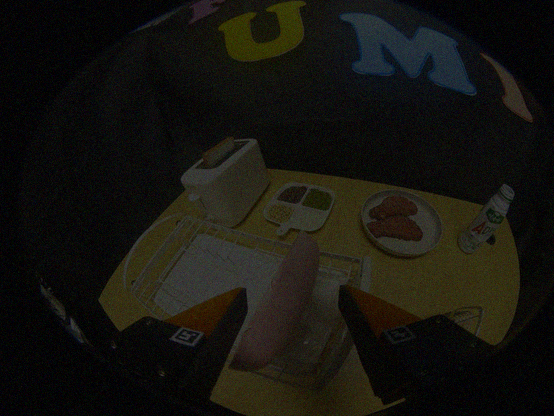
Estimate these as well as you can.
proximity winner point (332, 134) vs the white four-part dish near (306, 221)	The white four-part dish near (306, 221)
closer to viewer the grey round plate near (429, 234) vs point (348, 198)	The grey round plate near (429, 234)
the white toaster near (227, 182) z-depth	39.9 centimetres
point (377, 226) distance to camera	35.0 centimetres
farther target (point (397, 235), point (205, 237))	Point (205, 237)
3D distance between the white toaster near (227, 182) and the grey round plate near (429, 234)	46.3 centimetres
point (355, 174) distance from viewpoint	55.1 centimetres
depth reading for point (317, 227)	39.3 centimetres
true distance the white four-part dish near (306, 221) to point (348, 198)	14.2 centimetres
